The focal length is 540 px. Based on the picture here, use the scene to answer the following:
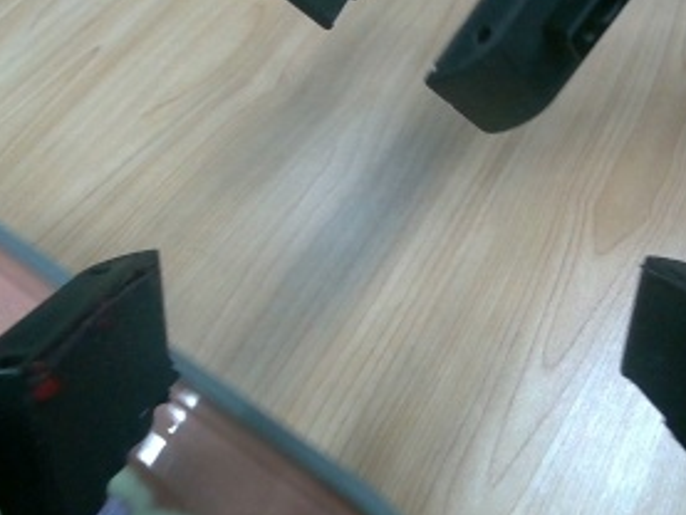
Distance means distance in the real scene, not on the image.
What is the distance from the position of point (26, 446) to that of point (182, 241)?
0.600ft

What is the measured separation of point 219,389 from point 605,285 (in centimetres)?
17.0

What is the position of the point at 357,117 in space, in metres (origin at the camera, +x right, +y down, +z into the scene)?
(0.007, -0.070, 0.268)

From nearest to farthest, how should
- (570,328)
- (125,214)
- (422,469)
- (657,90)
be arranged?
(422,469), (570,328), (125,214), (657,90)

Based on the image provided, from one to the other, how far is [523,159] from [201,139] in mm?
156

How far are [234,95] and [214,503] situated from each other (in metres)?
0.194

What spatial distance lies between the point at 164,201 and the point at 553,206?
0.583 ft

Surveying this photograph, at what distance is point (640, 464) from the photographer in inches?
7.46

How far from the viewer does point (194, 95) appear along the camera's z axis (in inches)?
10.99

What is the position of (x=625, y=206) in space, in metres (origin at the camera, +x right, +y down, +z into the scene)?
(0.126, -0.023, 0.239)

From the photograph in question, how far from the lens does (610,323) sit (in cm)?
21.4

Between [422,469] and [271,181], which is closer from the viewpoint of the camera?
[422,469]

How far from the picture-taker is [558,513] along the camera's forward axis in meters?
0.183

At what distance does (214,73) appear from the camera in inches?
11.26

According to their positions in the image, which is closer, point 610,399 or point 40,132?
point 610,399

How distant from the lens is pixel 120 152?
26.4 cm

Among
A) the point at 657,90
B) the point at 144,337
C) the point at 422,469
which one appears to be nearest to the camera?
the point at 144,337

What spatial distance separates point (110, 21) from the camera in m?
0.309

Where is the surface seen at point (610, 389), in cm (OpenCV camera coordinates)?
(10.1, 5.0, 20.2)

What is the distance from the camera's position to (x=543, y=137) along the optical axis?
257mm

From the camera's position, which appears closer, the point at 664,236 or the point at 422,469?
the point at 422,469

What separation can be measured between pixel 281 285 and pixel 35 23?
0.228 metres

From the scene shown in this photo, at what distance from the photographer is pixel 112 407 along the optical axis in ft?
0.251
